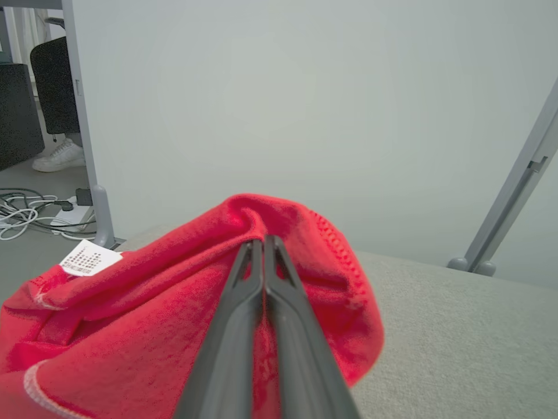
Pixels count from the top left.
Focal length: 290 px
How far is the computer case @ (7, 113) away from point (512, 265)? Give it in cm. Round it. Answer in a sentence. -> Going straight from the computer case @ (7, 113) to point (512, 265) covers 193 centimeters.
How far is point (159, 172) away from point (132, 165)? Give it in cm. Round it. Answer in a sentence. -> Going straight from point (159, 172) to point (132, 165) covers 8 centimeters.
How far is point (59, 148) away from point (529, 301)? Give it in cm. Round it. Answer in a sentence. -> Going straight from point (59, 148) to point (529, 301) covers 193 centimeters.
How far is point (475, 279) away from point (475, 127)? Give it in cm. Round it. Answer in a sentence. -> Going straight from point (475, 279) to point (475, 127) covers 34 centimeters.
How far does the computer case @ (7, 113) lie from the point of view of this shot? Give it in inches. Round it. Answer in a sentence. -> The distance from the camera to the computer case @ (7, 113) is 47 inches.
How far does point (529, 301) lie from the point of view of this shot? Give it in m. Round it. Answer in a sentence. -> From where the picture was taken, point (529, 301) is about 0.37 meters away.
